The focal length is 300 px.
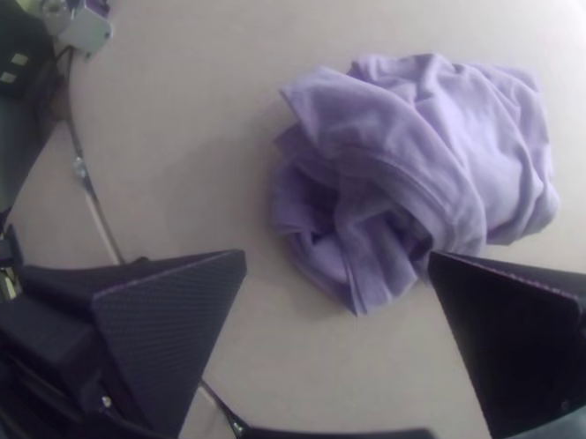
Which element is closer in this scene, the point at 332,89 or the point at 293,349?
the point at 332,89

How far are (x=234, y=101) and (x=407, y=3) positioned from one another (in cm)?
19.3

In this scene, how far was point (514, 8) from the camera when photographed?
0.193 m

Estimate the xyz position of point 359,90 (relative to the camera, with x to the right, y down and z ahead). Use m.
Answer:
(0.036, -0.072, 0.155)

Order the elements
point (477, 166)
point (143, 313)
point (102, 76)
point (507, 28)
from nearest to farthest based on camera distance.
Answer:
point (143, 313) < point (477, 166) < point (507, 28) < point (102, 76)

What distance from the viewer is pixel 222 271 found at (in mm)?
96

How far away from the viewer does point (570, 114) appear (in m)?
0.196

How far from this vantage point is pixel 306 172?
220 mm

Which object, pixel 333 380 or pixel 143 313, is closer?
pixel 143 313

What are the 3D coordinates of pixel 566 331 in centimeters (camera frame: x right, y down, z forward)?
(4.9, 2.4, 3.7)

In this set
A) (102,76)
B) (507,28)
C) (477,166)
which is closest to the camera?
(477,166)

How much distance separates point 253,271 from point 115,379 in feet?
0.763

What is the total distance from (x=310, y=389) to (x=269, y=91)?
301mm

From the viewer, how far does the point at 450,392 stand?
0.848ft

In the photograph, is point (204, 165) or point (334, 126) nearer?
point (334, 126)

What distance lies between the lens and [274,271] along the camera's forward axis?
27.7 centimetres

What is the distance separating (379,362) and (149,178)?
0.298 metres

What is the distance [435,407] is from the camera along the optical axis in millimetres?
264

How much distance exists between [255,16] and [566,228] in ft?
1.263

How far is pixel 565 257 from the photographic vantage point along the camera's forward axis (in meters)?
0.216

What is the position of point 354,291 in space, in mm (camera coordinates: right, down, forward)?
(47, 58, 235)

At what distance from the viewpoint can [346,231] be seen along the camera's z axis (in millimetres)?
210

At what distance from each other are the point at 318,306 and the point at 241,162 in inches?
5.85
